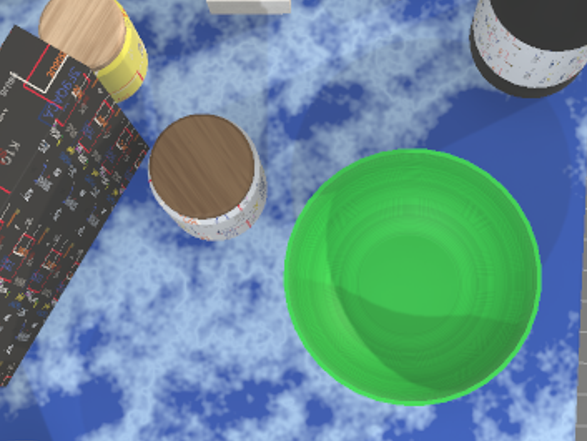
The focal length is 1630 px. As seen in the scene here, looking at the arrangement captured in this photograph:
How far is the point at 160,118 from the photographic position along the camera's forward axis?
1184 millimetres

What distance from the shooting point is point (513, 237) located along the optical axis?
1125 mm

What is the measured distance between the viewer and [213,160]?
3.452 ft

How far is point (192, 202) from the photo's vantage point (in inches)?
41.32

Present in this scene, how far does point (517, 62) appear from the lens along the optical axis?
1.076 m

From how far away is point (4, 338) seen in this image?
107.4 cm

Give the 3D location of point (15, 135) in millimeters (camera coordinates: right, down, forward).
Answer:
(-153, -47, 900)

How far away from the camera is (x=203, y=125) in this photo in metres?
1.055

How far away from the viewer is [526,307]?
1108 mm

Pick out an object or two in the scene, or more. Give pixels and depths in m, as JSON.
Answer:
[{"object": "bowl", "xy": [413, 277], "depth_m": 1.160}, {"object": "jar", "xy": [208, 177], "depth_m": 1.051}]
